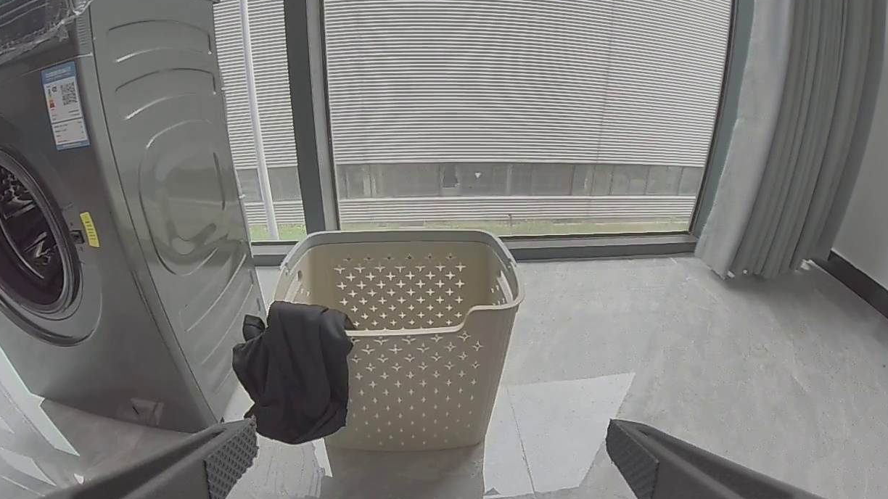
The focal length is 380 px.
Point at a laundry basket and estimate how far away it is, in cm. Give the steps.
Location: (429, 302)
Endpoints: (396, 231), (402, 450)
Size in the image = sqrt((402 - 396)**2 + (450 - 231)**2) = 219 px
Physical size ~ 41.0 cm
Distance from the camera = focal length * physical size / size in the image = 380 * 41.0 / 219 = 71.1 cm
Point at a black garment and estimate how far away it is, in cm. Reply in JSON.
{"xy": [289, 364], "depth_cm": 47.9}
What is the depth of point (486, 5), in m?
0.998
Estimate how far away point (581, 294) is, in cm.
110.9
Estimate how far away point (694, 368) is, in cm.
78.7
